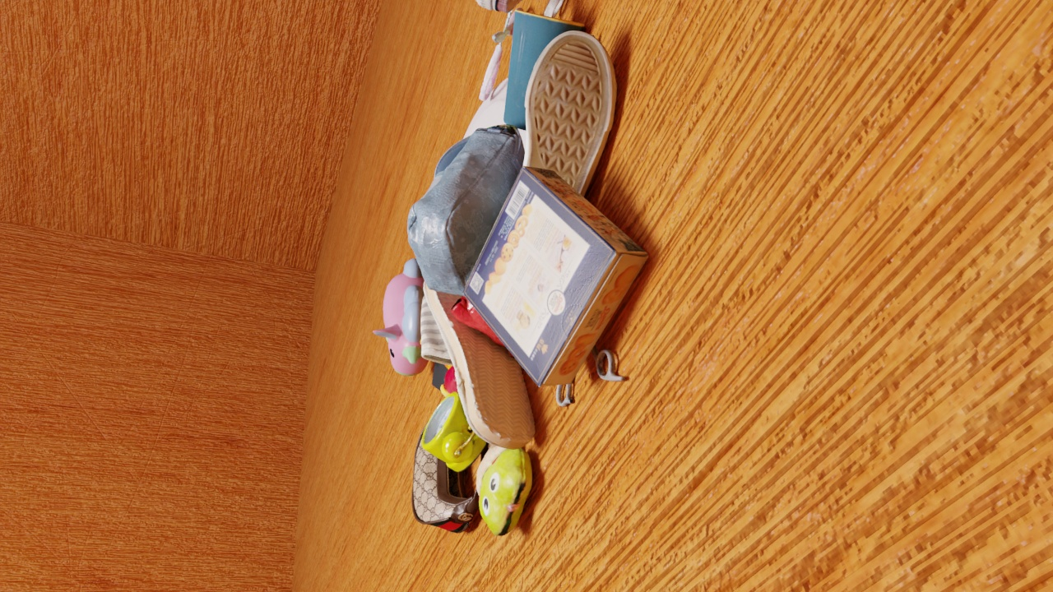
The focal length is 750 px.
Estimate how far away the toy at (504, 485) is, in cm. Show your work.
Edge pixels: (505, 448), (500, 536)
Physical size parallel to the image plane: about 9.2 cm
Apparent size = sqrt((505 - 500)^2 + (536 - 448)^2) = 88 px
Depth = focal length * physical size / apparent size = 750 * 9.2 / 88 = 78.4 cm
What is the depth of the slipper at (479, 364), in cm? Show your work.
Edge pixels: (458, 296), (510, 448)
Physical size parallel to the image plane: about 18.0 cm
Apparent size = sqrt((510 - 458)^2 + (448 - 296)^2) = 161 px
Depth = focal length * physical size / apparent size = 750 * 18.0 / 161 = 83.9 cm
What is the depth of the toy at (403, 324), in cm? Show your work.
Edge pixels: (407, 260), (414, 375)
Physical size parallel to the image plane: about 18.3 cm
Apparent size = sqrt((414 - 407)^2 + (375 - 260)^2) = 115 px
Depth = focal length * physical size / apparent size = 750 * 18.3 / 115 = 119.3 cm
